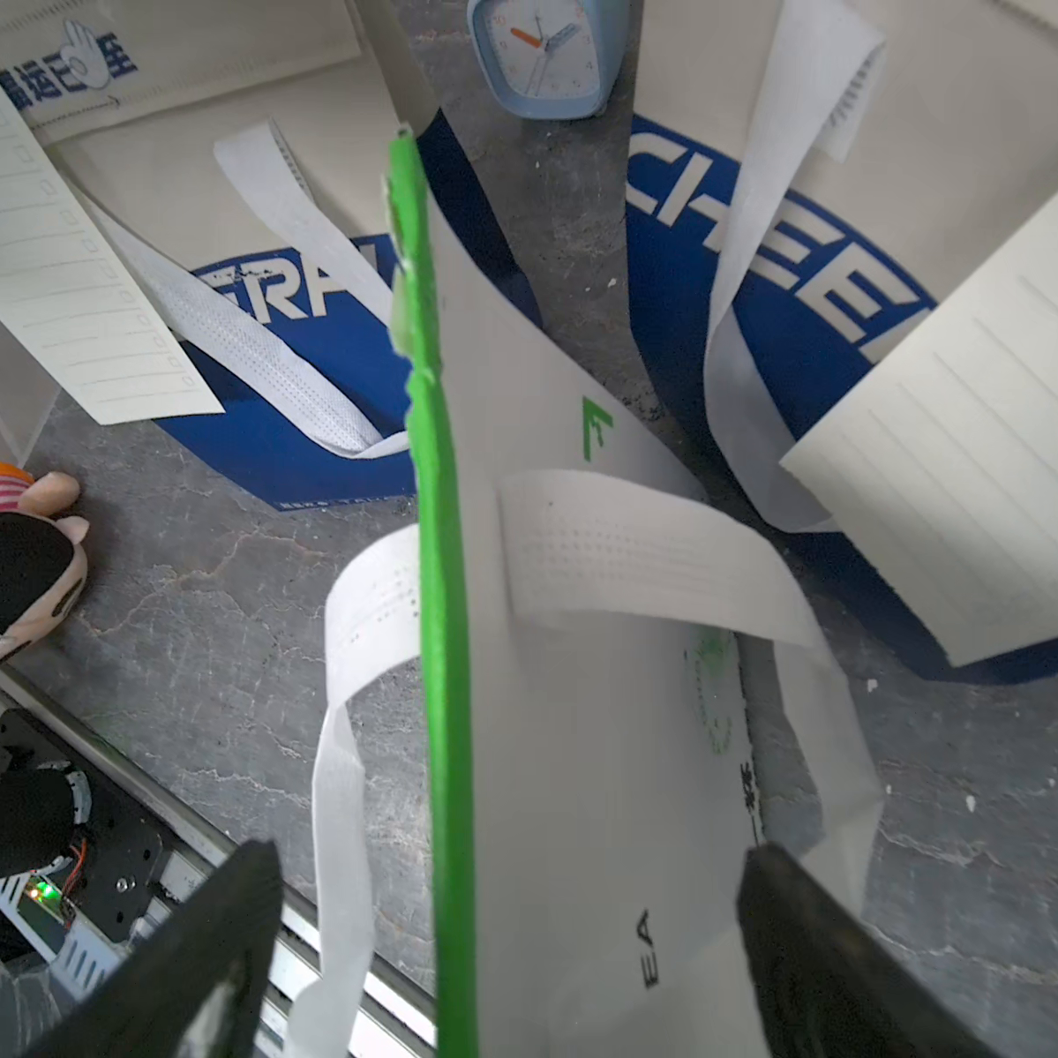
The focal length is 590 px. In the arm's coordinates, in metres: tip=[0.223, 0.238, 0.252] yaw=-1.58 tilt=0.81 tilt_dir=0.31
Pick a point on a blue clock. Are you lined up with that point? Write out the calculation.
Blue clock: at (551, 46)
Spot straight below the gripper: (522, 868)
Error right in the image ~ -0.039 m (measured parallel to the ground, though from here the point appears right of the landing spot)
Error up in the image ~ 0.404 m
Image right, in the arm's axes = (cos(yaw), sin(yaw)) = (cos(-1.58), sin(-1.58)) = (-0.009, -1.000)
Image up, in the arm's axes = (-sin(yaw), cos(yaw)) = (1.000, -0.009)
Move = error right * image right + error up * image up = -0.039 * (-0.009, -1.000) + 0.404 * (1.000, -0.009) = (0.404, 0.035) m
Goal = tip + move = (0.223, 0.238) + (0.404, 0.035) = (0.627, 0.273) m
Length of the move = sqrt(0.404**2 + 0.035**2) = 0.406 m
Lined up (within 0.02 m)? 0.406 >= 0.02, so no
